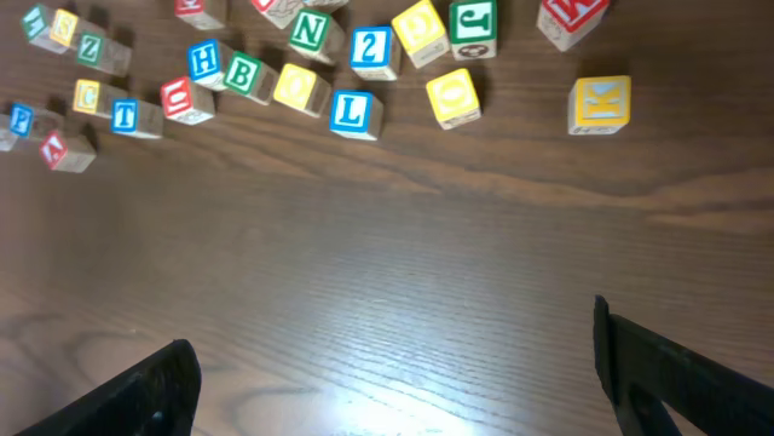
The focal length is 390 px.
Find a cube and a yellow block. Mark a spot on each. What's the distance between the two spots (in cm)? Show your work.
Cube: pixel (600, 95), depth ≈ 24.1 cm
Yellow block: pixel (296, 78), depth ≈ 30.2 cm
Offset across the image ≈ 20.3 cm
Depth offset = 30.2 − 24.1 = 6.1 cm
Straight-line distance = √(offset across the image² + depth offset²) = √(20.3² + 6.1²) = 21.2 cm
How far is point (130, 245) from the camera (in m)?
0.391
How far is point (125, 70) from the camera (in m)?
0.391
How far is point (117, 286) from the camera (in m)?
0.396
